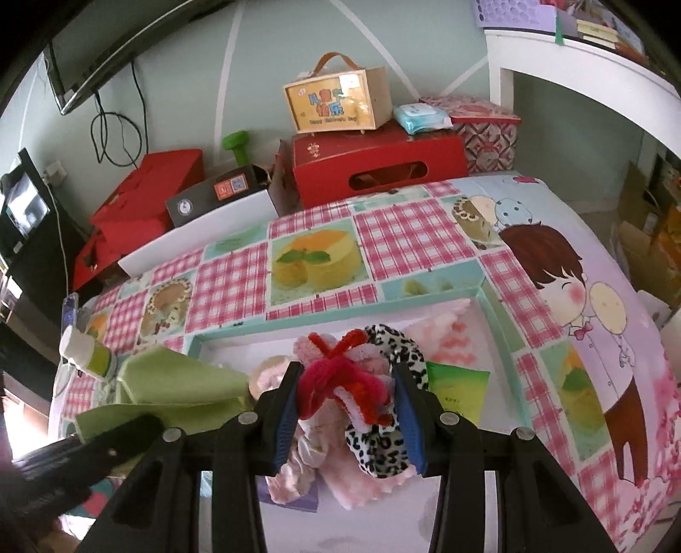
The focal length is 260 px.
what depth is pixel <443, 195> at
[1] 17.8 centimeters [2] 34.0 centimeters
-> 2
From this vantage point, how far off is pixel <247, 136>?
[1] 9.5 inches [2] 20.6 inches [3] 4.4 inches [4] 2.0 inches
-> 2
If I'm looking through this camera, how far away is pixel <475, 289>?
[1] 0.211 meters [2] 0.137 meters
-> 1
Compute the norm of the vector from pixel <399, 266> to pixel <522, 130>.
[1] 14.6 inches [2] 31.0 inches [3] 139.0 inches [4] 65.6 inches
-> 2
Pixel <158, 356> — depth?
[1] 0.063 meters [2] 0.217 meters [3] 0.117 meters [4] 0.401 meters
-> 3
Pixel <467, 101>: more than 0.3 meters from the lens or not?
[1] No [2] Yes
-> 2
